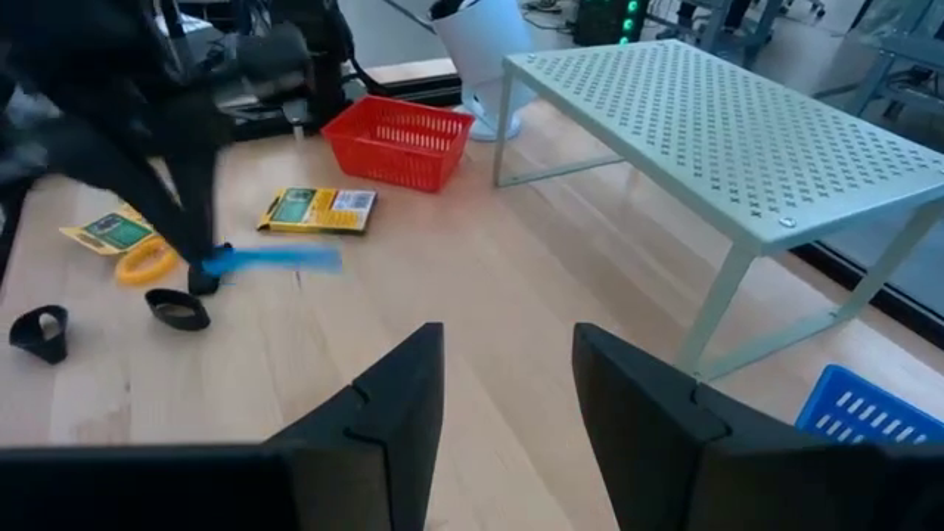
(1) in terms of distance from the camera, is the blue basket at pixel (850, 413) farther or closer than the red basket at pixel (407, 152)?
Solution: Closer
(2) In the image, which vertical direction moves the gripper toward the blue basket at pixel (850, 413)?
Solution: Down
(3) Which horizontal direction in the frame leads the red basket at pixel (407, 152) to the blue basket at pixel (850, 413)?
Solution: Right
(4) Starting from the blue basket at pixel (850, 413), which way in the image do you go to reach the red basket at pixel (407, 152): up or down?
Solution: Up
